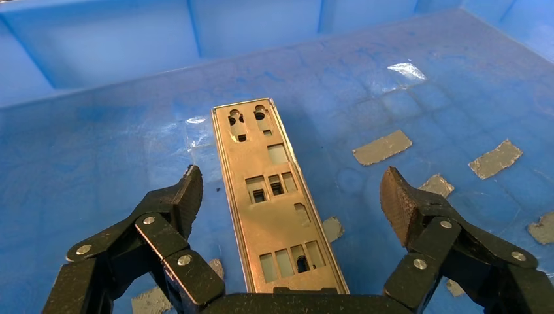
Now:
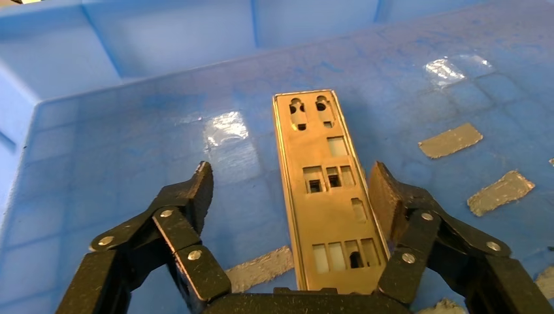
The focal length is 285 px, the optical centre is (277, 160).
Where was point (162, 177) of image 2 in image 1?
[94, 193]
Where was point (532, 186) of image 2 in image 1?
[451, 188]
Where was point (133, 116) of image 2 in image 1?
[67, 130]
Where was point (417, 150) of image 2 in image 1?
[351, 158]
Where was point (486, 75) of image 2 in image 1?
[418, 84]
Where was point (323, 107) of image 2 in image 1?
[261, 116]
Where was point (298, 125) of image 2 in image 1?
[238, 137]
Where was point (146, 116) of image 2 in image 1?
[80, 130]
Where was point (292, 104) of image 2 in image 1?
[231, 116]
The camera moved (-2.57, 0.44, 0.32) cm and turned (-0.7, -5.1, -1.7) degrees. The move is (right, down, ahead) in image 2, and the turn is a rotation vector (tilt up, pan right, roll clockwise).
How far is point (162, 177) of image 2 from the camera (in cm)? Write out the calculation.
In image 1: (94, 193)
Lens distortion: small
With the camera's turn undone = (94, 193) rotated by (0.7, 5.1, 1.7) degrees = (127, 183)
Shift in x = 127 - 162 = -35 px
Pixels from centre = 127 - 277 = -150 px
Depth = (focal length * move right - pixels from centre * move ahead) / shift = (285 * (-2.57) - (-150) * 0.32) / (-35) = (-732.45 - (-48)) / (-35) = -684.45 / (-35) = 19.6 cm
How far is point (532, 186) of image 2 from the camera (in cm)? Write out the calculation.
In image 1: (451, 188)
Lens distortion: small
With the camera's turn undone = (451, 188) rotated by (0.7, 5.1, 1.7) degrees = (487, 192)
Shift in x = 487 - 532 = -45 px
Pixels from centre = 487 - 277 = 210 px
Depth = (focal length * move right - pixels from centre * move ahead) / shift = (285 * (-2.57) - 210 * 0.32) / (-45) = (-732.45 - 67.2) / (-45) = -799.65 / (-45) = 17.8 cm
